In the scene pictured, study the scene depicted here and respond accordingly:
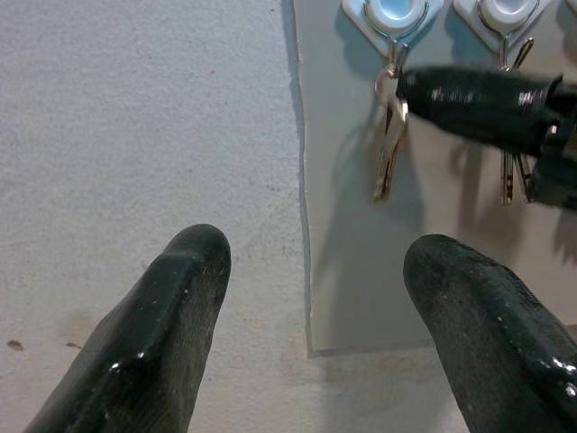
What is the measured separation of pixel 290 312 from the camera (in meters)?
0.23

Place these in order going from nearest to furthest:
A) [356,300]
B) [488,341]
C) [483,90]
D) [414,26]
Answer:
[488,341] < [483,90] < [414,26] < [356,300]

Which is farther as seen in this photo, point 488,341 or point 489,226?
point 489,226

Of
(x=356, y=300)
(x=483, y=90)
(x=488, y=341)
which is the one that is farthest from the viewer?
(x=356, y=300)

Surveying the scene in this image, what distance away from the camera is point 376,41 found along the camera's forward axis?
7.55 inches

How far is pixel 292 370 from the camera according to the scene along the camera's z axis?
24.1cm

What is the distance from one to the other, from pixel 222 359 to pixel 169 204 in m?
0.11

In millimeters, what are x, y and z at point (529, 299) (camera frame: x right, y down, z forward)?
(43, 15, 65)

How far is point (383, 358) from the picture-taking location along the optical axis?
0.24 metres

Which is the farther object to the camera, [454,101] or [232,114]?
[232,114]

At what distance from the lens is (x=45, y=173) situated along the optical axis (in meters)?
0.20

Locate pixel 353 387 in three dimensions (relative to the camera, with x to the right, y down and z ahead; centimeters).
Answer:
(4.2, 11.6, 24.7)

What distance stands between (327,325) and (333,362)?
0.092ft

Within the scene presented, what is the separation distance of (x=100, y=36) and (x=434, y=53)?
0.17 meters

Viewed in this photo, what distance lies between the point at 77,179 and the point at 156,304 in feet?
0.57

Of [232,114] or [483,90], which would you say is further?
[232,114]

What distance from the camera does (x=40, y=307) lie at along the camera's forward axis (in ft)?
0.72

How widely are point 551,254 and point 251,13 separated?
0.23m

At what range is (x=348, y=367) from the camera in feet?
0.80

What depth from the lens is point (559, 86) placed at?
5.43 inches

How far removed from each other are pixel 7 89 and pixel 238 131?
12.1 cm

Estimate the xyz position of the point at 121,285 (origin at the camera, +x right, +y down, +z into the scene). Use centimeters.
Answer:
(-10.3, 4.2, 22.0)

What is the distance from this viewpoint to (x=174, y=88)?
0.20 meters
